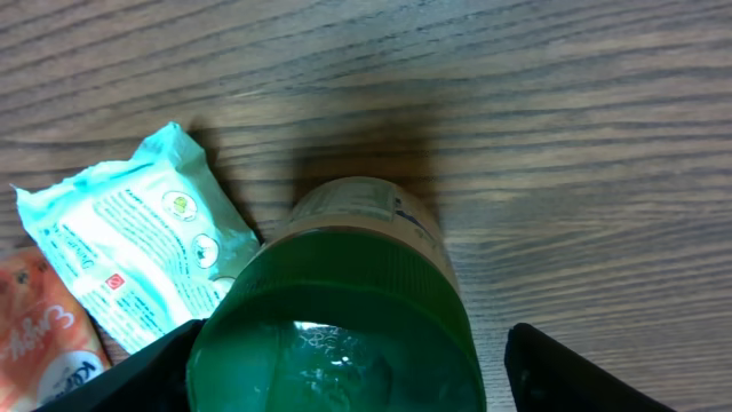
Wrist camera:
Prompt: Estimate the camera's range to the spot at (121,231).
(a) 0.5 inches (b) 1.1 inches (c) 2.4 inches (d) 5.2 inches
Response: (d)

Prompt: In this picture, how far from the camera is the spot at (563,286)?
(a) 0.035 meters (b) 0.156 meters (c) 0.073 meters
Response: (b)

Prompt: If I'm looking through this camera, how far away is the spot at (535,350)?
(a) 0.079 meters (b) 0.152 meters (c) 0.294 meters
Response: (a)

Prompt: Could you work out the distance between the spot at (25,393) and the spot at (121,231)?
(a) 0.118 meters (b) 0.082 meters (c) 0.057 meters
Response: (b)

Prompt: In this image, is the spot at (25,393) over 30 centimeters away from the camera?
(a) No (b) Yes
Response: (a)

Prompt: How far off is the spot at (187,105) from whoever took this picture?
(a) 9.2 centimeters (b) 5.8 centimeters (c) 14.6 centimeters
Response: (c)

